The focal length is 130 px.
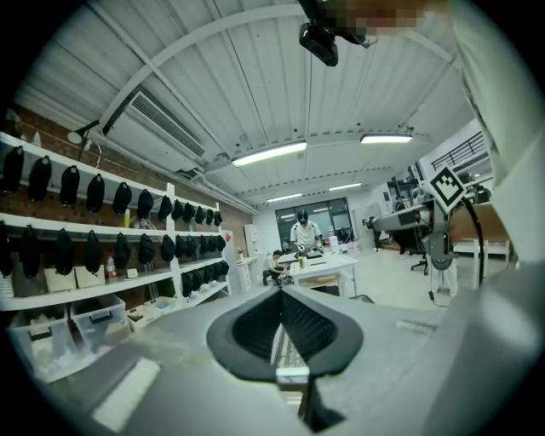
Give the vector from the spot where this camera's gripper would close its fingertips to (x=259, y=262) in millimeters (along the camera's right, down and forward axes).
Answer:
(-541, 1175, 3783)

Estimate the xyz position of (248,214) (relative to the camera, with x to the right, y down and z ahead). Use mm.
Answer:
(-1168, -385, 5245)

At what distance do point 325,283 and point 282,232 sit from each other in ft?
12.36

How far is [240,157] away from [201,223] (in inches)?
45.12

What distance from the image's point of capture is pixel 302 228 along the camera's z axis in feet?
6.61

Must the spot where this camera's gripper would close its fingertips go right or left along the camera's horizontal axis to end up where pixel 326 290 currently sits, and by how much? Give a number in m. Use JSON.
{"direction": "right", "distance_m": 0.654}

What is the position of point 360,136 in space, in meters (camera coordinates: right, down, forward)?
(1.548, -1.601, 1.847)

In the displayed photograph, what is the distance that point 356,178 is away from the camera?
148.32 inches

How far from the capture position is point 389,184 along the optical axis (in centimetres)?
498.4

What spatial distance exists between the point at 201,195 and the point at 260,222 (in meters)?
2.81

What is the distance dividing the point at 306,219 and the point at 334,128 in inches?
65.80

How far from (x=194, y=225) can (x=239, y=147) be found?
1629 millimetres

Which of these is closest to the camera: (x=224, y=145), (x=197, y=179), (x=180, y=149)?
(x=180, y=149)

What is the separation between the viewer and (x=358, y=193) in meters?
4.97

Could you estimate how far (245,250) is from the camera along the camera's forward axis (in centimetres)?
442.0

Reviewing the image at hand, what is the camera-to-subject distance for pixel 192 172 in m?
2.00

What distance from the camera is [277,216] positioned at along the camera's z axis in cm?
505.4

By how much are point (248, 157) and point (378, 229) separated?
6.526 ft

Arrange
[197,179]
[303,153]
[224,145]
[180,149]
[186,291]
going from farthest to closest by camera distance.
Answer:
1. [303,153]
2. [197,179]
3. [224,145]
4. [180,149]
5. [186,291]

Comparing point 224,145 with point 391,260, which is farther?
point 391,260

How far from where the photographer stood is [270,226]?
5097 mm

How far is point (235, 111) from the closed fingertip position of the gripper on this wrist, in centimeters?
200.4

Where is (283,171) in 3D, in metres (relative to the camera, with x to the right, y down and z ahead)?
(0.175, -1.343, 3.179)

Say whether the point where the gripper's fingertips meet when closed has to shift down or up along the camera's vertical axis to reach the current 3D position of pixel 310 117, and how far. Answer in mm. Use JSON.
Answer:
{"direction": "up", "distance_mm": 1647}

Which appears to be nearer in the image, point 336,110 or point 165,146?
point 165,146

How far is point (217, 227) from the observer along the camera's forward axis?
6.778 feet
